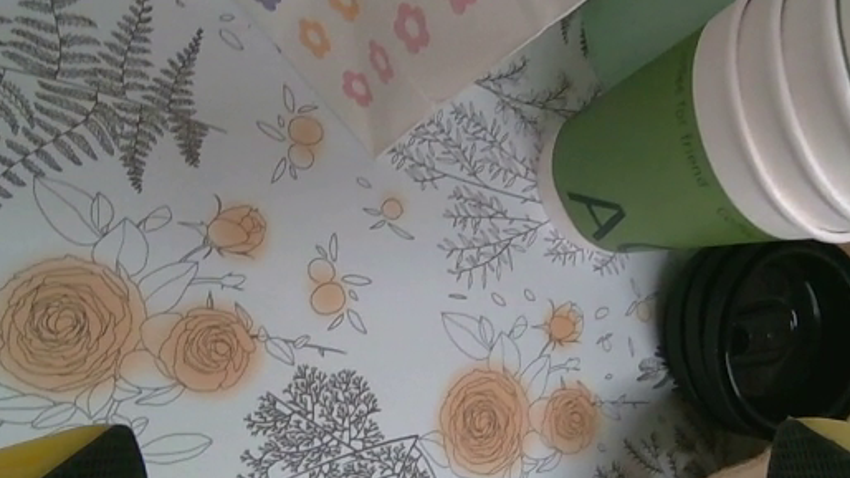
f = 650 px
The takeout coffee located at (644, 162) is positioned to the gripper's right.
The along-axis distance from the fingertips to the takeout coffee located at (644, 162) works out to 6 inches.
